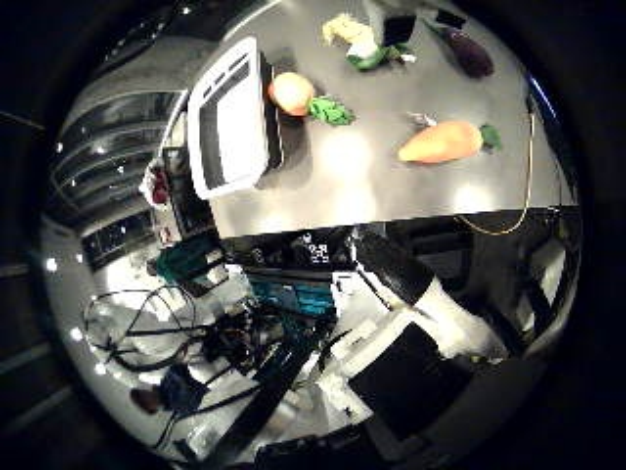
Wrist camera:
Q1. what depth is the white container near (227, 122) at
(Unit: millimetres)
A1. 354 millimetres

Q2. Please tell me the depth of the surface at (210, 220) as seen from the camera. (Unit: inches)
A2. 76.7 inches

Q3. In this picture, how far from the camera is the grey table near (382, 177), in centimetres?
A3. 25.6 centimetres

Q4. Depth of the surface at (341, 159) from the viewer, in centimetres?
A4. 28.2 centimetres

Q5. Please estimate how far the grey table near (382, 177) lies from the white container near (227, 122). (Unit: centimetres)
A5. 47.5 centimetres

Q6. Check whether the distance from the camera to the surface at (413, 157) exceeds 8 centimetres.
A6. Yep

